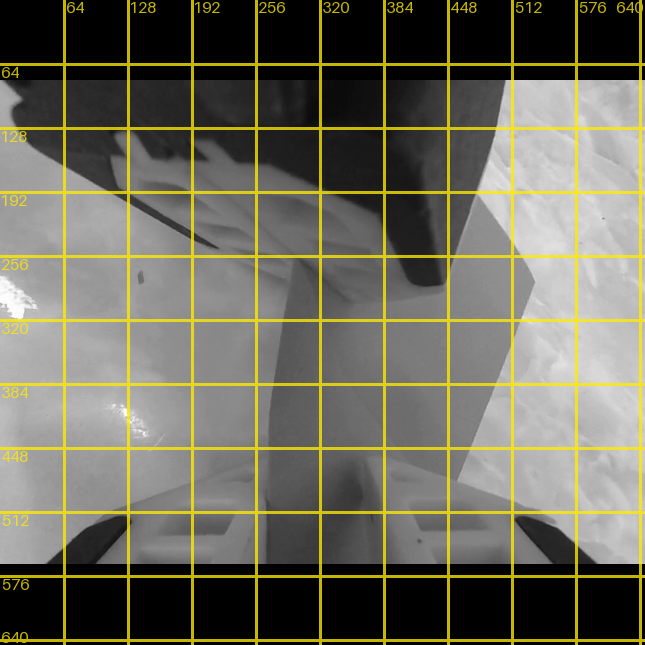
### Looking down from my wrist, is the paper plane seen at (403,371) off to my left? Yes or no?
no

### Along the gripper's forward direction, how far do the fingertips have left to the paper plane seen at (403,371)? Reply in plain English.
Estimated 3.4 centimetres.

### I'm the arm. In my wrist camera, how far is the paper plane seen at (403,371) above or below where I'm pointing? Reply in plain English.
Jog 0.7 centimetres up.

